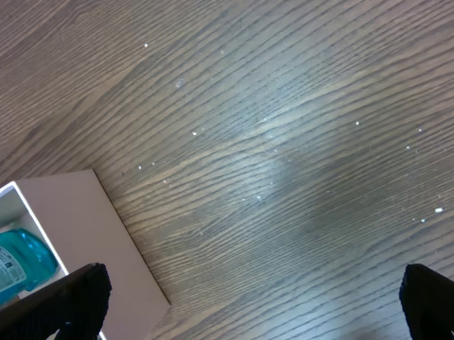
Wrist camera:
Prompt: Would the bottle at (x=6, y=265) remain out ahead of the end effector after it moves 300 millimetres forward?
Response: No.

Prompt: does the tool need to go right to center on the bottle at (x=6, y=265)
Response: No.

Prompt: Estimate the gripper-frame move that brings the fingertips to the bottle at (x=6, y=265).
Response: Left 265 millimetres / down 160 millimetres / forward 181 millimetres.

